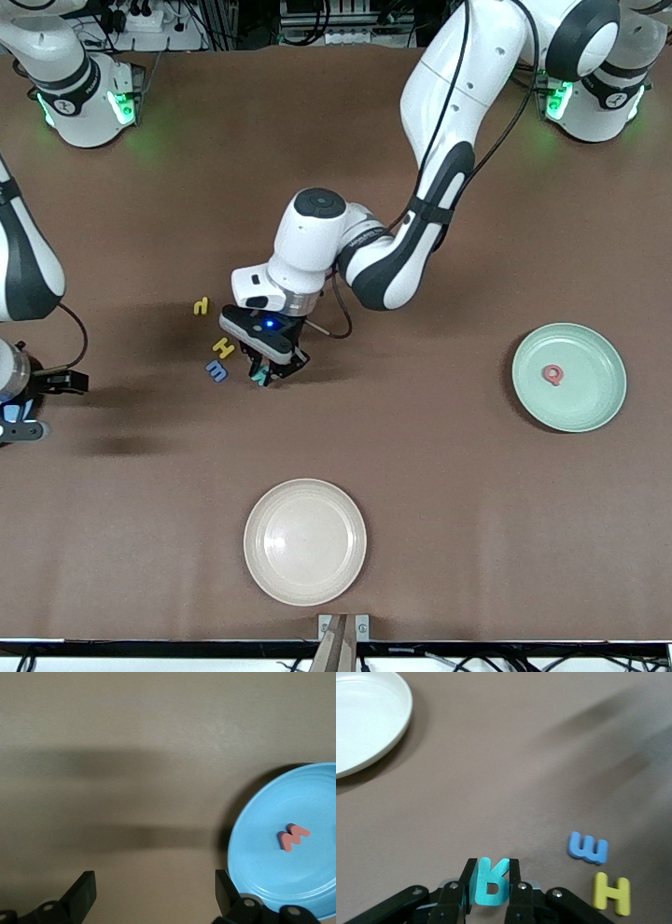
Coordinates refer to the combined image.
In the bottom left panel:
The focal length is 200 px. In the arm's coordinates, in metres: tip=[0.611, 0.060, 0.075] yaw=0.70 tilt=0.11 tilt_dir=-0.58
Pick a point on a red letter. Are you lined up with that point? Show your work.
Red letter: at (293, 837)
Going straight down, the gripper lands at: (156, 834)
Offset right in the image: about 0.161 m
Offset up in the image: about -0.004 m
Image right, in the arm's axes = (cos(yaw), sin(yaw)) = (cos(0.70), sin(0.70)) = (0.765, 0.644)
Image up, in the arm's axes = (-sin(yaw), cos(yaw)) = (-0.644, 0.765)
Move = offset right * image right + offset up * image up = 0.161 * (0.765, 0.644) + (-0.004) * (-0.644, 0.765) = (0.126, 0.101) m
New position = tip + move = (0.611, 0.060) + (0.126, 0.101) = (0.737, 0.161) m
Distance to move = sqrt(0.126^2 + 0.101^2) = 0.161 m
Lined up (within 0.02 m)? 0.161 >= 0.02, so no
